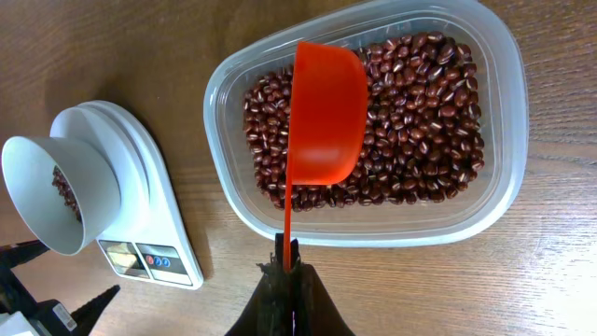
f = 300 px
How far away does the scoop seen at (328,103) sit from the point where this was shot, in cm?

9.6 centimeters

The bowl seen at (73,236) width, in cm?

10.8 centimeters

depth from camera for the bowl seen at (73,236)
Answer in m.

0.319 meters

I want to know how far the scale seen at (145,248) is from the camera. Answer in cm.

35.0 centimeters

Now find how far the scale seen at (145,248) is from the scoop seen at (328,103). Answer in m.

0.334 meters

